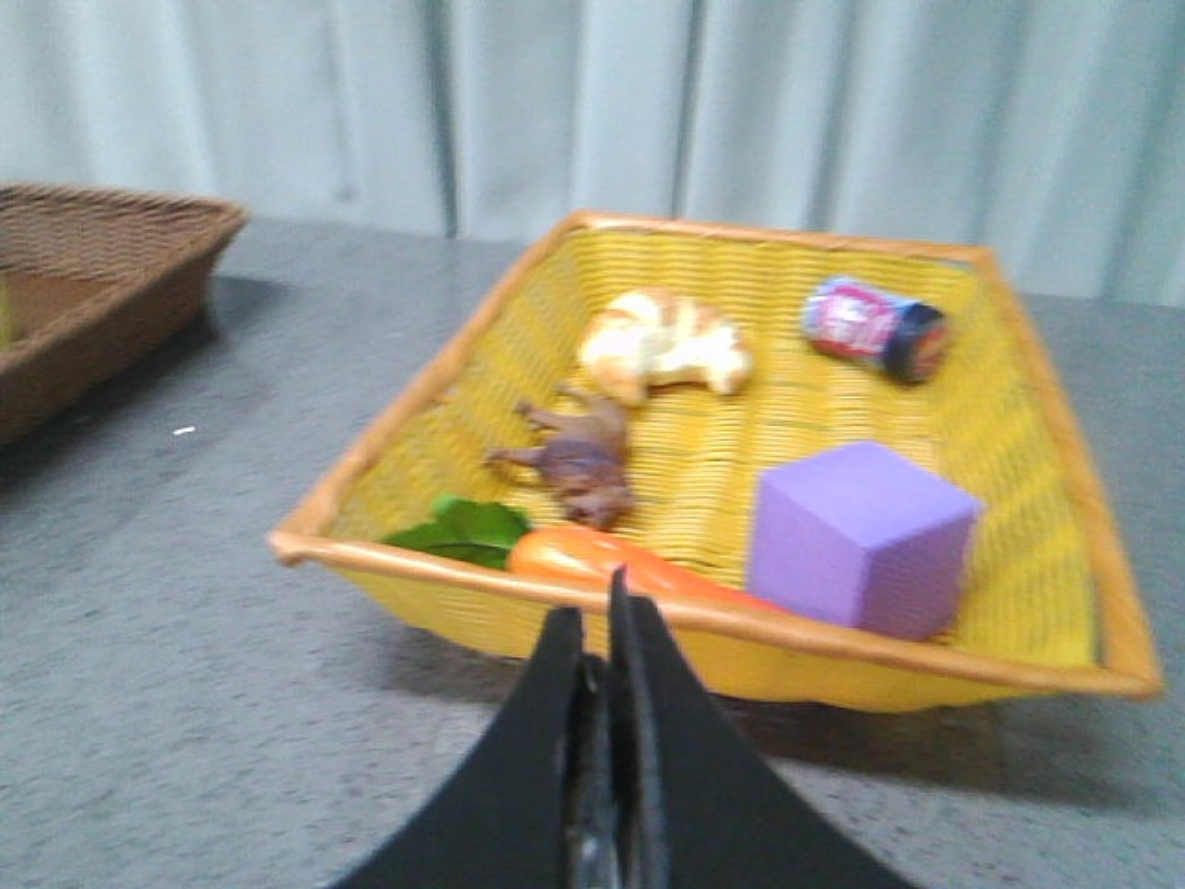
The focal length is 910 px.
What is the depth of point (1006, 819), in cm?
31.1
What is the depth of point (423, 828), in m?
0.07
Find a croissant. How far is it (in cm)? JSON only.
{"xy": [661, 343], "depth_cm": 52.9}
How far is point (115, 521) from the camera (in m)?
0.44
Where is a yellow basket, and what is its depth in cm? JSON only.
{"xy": [463, 612], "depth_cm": 31.9}
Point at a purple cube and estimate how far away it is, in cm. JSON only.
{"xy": [858, 534], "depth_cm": 32.0}
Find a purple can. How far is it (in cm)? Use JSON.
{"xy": [876, 325], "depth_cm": 54.2}
